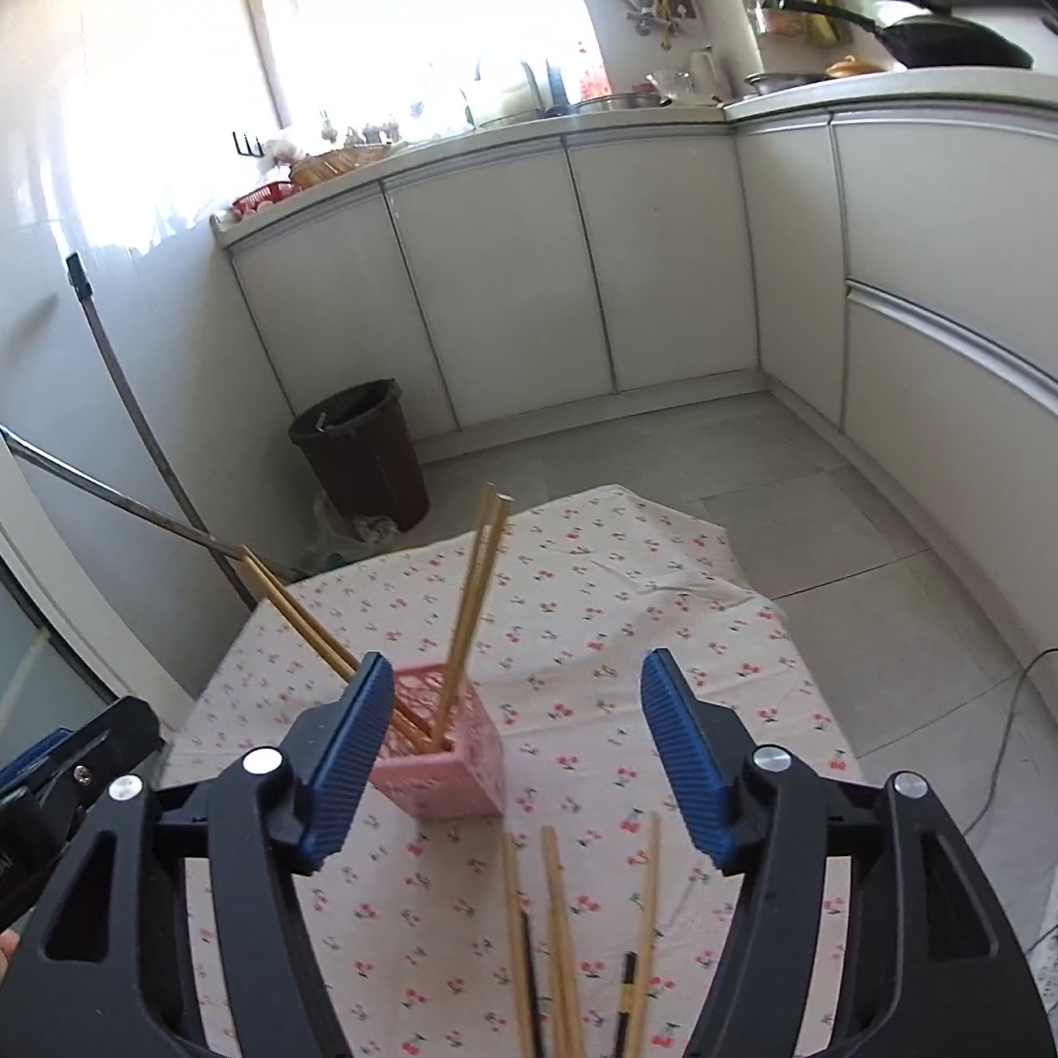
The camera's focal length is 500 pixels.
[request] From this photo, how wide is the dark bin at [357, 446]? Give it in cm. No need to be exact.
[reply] 21 cm
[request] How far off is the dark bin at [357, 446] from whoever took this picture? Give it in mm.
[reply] 932 mm
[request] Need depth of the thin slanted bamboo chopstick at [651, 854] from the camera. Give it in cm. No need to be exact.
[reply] 26 cm
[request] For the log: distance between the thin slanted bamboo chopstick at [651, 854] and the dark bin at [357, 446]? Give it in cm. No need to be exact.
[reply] 87 cm
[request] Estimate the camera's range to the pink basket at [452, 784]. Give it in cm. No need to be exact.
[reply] 27 cm
